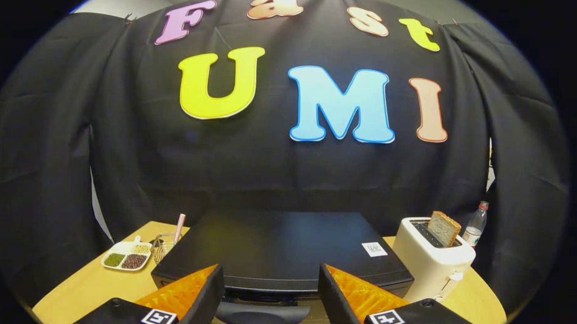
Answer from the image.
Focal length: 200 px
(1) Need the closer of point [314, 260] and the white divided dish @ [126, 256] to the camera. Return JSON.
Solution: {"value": "point [314, 260]"}
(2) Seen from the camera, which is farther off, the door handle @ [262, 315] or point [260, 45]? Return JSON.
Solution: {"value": "point [260, 45]"}
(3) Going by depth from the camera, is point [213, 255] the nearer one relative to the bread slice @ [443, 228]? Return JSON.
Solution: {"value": true}
